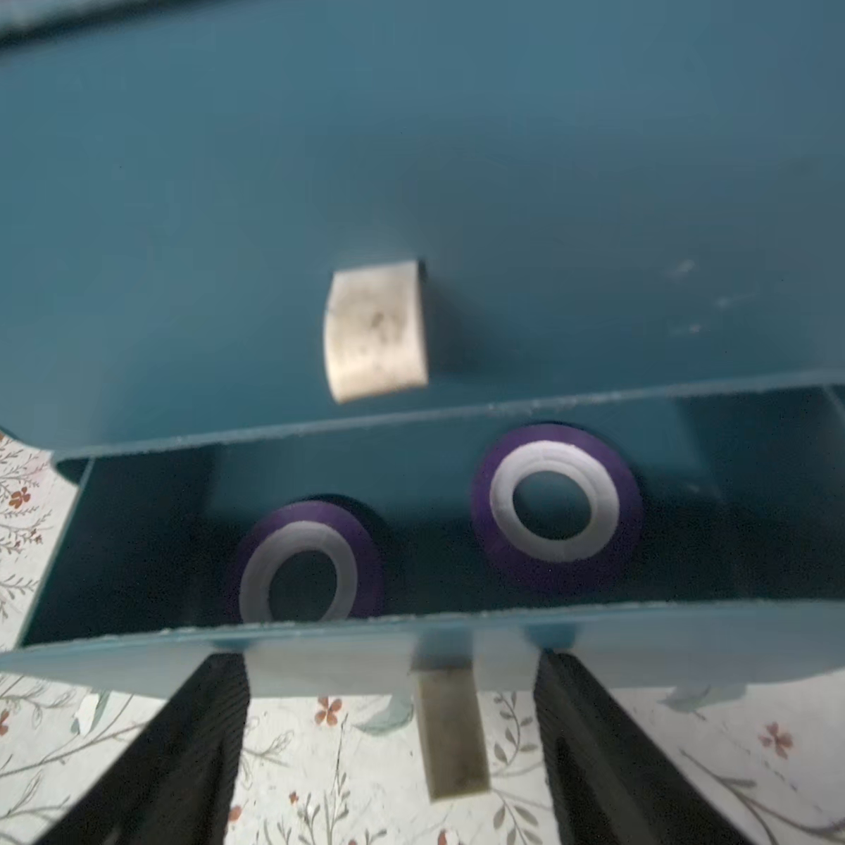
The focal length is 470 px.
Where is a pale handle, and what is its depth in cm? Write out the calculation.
Location: (449, 730)
Endpoints: (419, 737), (482, 727)
Apparent size = √((482 − 419)² + (737 − 727)²) = 64 px
True size ≈ 1.4 cm
Distance from the camera = focal length × true size ÷ apparent size = 470 × 1.4 ÷ 64 = 10.3 cm
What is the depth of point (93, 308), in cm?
7.8
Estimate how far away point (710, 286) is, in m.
0.074
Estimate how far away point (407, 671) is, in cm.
11.2
